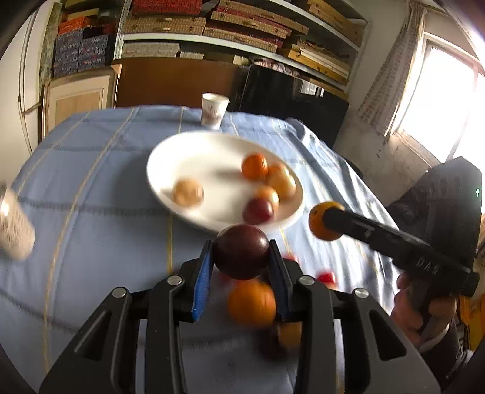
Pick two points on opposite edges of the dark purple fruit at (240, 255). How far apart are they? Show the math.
True span ≈ 3.7 cm
Edges: (240, 224), (240, 280)
Span in the image = 280 - 224 = 56 px
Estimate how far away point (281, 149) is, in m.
0.492
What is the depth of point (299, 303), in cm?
6.9
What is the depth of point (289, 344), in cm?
12.2
